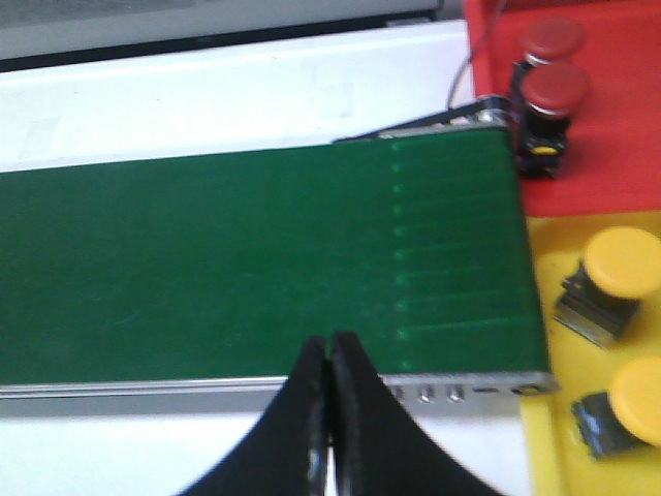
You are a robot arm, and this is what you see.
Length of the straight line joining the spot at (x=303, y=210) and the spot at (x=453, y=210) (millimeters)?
Best guess: 85 mm.
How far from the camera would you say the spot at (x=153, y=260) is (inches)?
11.6 in.
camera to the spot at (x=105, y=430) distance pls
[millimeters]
The spot at (x=105, y=430) sits about 324 mm away.
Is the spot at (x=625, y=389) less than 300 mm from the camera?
yes
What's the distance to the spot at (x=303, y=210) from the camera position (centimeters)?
Approximately 29.6 cm.
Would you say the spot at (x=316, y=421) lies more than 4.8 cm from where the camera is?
yes
